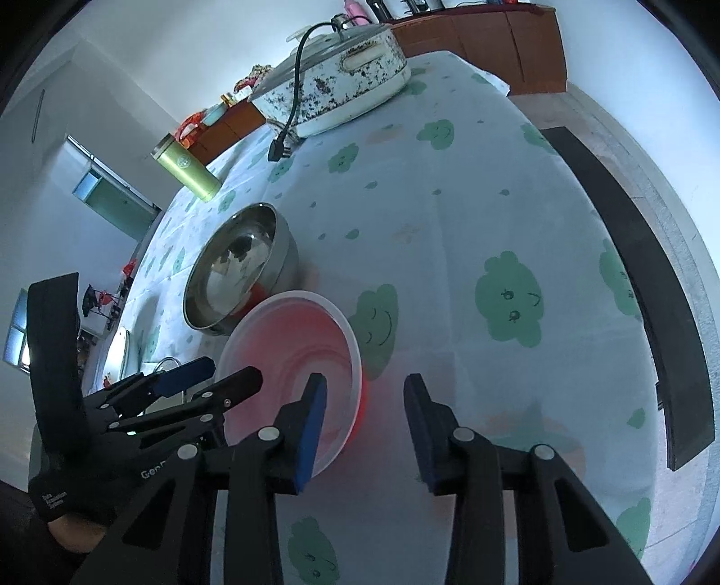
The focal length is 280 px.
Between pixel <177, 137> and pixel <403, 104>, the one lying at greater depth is pixel <177, 137>.
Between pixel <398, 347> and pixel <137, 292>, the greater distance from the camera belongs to pixel <137, 292>.
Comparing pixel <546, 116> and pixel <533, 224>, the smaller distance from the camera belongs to pixel <533, 224>.
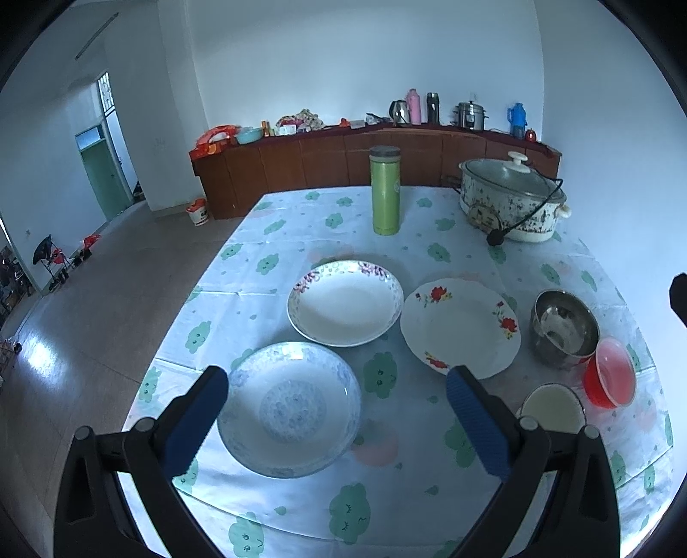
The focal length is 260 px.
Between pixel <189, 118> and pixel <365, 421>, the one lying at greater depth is pixel <189, 118>.
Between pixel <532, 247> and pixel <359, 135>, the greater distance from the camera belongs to pixel <359, 135>.
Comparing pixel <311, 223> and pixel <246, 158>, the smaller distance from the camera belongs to pixel <311, 223>.
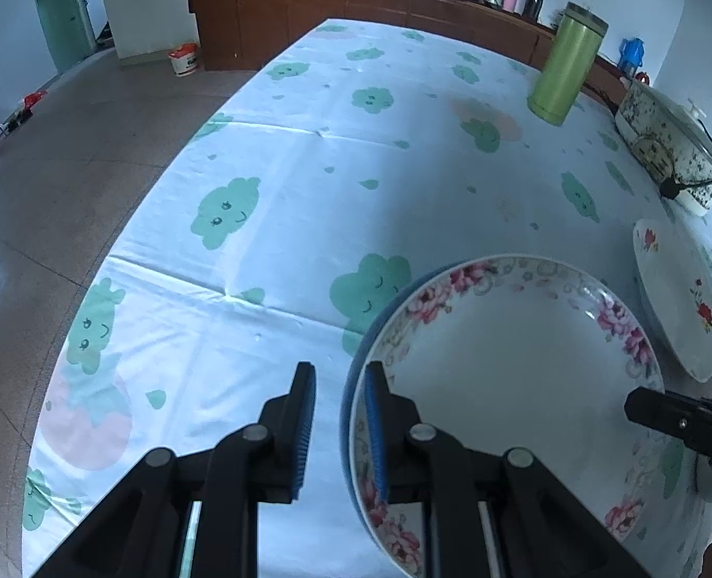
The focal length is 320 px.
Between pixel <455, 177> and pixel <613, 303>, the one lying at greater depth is pixel <455, 177>.
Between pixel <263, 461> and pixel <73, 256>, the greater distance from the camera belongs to pixel <73, 256>.
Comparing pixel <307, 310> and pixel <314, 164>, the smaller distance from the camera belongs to pixel <307, 310>.
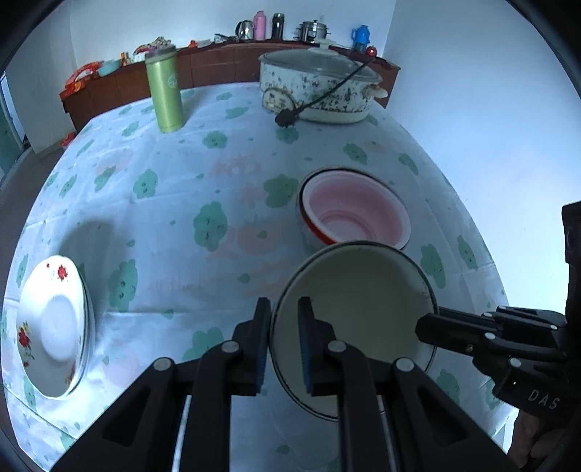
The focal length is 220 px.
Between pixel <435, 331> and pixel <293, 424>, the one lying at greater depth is pixel <293, 424>.
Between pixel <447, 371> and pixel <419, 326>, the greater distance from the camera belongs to pixel <447, 371>.
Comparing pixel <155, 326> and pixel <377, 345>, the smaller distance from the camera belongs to pixel <377, 345>.
